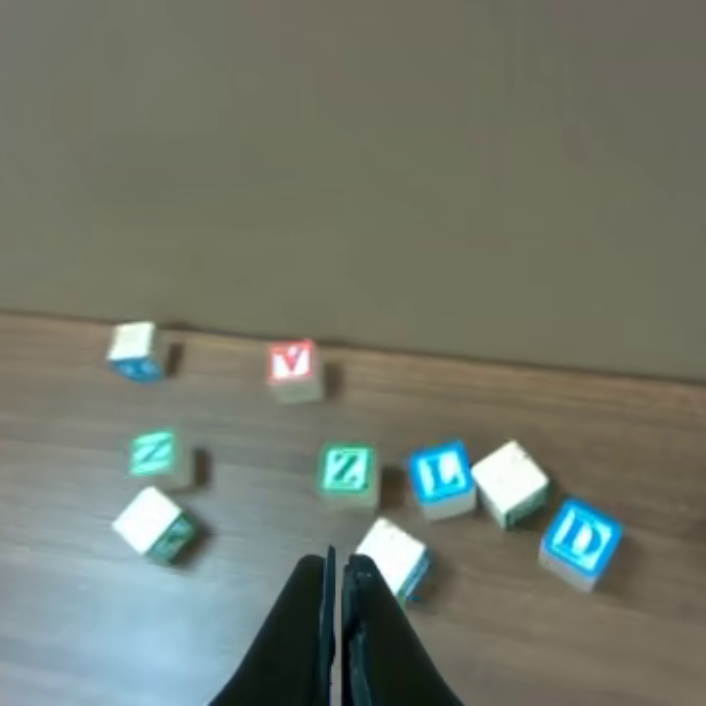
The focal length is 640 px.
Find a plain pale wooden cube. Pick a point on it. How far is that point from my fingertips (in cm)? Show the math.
Where the fingertips would meet: pixel (335, 584), depth: about 9.5 cm
Plain pale wooden cube: pixel (393, 555), depth: about 33.5 cm
Ahead = object depth - fingertip depth = 33.5 - 9.5 = 24.0 cm
Right of the fingertips: about 3.0 cm
Down from the fingertips: about 7.3 cm
Straight-line distance = sqrt(ahead^2 + right^2 + down^2) = sqrt(24.0^2 + 3.0^2 + 7.3^2) = 25.3 cm
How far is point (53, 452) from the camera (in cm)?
45.5
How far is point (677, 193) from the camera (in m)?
0.277
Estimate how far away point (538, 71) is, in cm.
24.6
